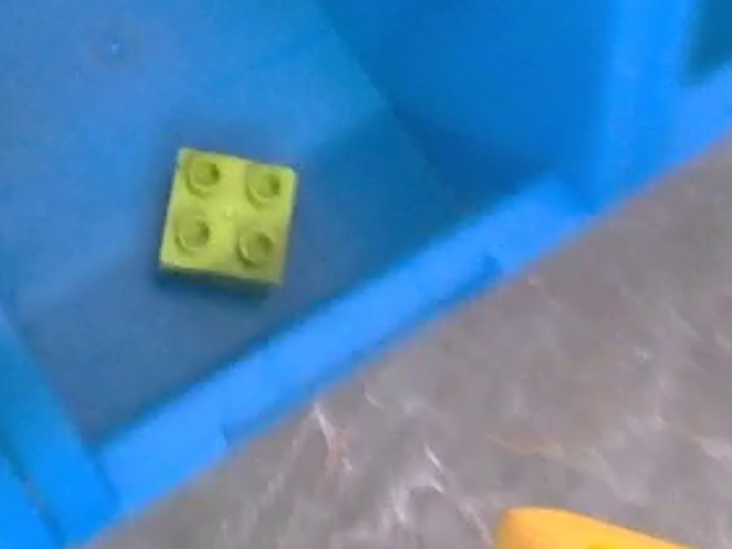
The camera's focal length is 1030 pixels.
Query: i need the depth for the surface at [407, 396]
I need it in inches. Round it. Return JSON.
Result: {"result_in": 11}
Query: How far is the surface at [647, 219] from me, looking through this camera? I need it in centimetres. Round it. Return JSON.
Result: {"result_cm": 32}
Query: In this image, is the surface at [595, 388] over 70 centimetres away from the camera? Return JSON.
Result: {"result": false}
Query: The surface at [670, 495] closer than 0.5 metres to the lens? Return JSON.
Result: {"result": true}
